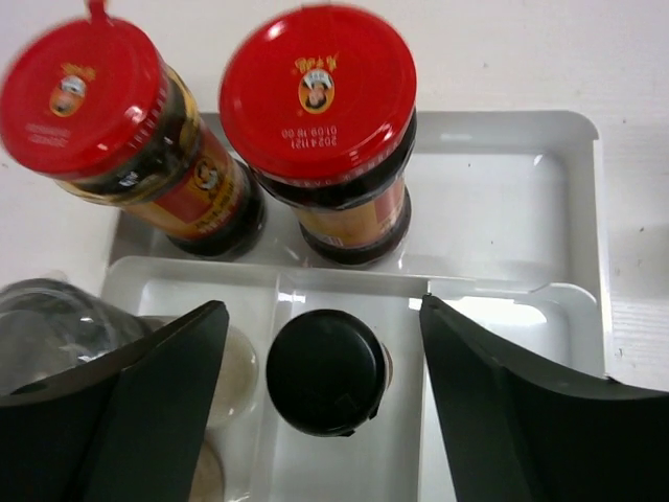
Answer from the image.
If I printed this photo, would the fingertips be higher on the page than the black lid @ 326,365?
Yes.
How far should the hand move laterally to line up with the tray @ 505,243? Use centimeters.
Around 10.5 cm to the right.
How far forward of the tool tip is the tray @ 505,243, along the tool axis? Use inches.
Around 3.1 in forward.
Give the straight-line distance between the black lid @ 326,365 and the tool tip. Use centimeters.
Around 2.2 cm to the black lid @ 326,365.
